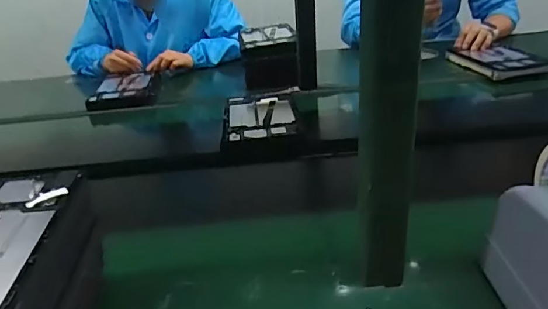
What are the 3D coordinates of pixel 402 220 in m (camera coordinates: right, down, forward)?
(0.125, 0.064, 0.432)

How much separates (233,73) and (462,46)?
667 millimetres

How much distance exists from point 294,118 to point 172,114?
607 millimetres

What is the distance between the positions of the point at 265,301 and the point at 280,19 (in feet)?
5.360

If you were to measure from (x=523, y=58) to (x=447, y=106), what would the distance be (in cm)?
26.8

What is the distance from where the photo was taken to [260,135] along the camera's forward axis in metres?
0.812

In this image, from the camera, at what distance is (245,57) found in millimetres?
1099

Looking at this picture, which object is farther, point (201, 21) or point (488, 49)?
point (201, 21)

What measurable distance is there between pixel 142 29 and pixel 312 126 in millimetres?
680

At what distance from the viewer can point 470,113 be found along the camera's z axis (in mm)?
1297

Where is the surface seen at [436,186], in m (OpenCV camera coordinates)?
(0.504, 0.101, 1.371)

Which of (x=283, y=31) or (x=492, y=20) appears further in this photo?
(x=492, y=20)

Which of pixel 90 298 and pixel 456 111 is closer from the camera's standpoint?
pixel 90 298

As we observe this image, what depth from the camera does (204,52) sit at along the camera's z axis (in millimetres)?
1323

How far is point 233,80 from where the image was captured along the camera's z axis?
54.55 inches

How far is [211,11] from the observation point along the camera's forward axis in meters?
1.389

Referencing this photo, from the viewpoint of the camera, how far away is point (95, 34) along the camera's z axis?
1372 mm

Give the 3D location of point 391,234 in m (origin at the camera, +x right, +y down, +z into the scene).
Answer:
(0.116, 0.078, 0.434)

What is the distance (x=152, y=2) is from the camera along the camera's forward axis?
1325 millimetres

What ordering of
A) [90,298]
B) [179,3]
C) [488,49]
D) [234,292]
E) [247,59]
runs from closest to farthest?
[90,298]
[234,292]
[247,59]
[488,49]
[179,3]

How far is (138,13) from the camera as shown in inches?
54.87

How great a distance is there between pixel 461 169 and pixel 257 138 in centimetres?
79.2

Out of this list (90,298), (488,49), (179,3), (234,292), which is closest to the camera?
(90,298)
